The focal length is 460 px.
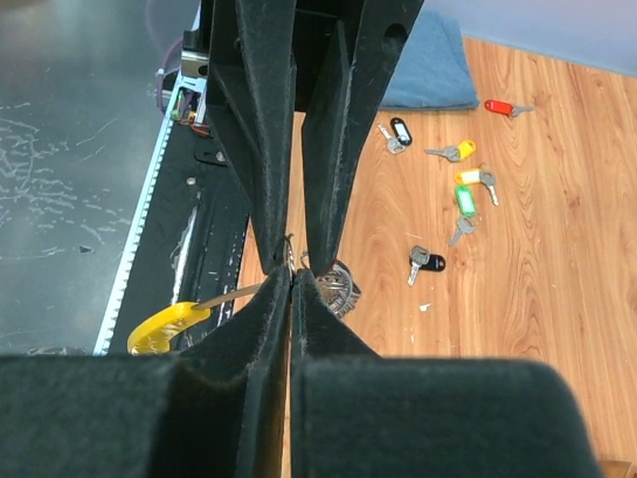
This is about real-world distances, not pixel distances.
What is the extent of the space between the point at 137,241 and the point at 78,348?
0.127 meters

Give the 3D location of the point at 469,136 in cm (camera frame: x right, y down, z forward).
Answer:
(22.6, -15.4, 67.7)

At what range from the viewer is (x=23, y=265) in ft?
1.570

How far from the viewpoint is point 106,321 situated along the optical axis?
0.476 metres

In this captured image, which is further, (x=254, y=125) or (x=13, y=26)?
(x=13, y=26)

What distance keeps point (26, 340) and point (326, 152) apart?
0.441 meters

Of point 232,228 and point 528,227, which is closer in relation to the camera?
point 232,228

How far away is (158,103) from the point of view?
1.924ft

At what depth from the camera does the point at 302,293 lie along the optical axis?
0.119 meters

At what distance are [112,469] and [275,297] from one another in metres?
0.086

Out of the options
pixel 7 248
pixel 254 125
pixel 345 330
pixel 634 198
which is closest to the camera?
pixel 345 330

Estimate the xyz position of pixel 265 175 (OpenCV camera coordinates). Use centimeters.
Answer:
(-1.7, -2.0, 14.5)

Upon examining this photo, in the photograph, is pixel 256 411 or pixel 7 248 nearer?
pixel 256 411

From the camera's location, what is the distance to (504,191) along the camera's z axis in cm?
65.1

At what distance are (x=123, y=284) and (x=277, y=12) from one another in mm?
435

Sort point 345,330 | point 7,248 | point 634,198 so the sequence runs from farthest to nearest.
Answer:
1. point 634,198
2. point 7,248
3. point 345,330

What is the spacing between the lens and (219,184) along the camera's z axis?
0.560 m

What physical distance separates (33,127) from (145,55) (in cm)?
17.6

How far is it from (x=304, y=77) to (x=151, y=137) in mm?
454

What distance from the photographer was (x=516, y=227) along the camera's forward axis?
2.070 ft

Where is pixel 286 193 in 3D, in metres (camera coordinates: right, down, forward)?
(-0.010, -0.015, 0.147)

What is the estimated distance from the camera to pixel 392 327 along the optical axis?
1.773ft

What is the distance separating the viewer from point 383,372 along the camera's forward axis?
0.110 feet
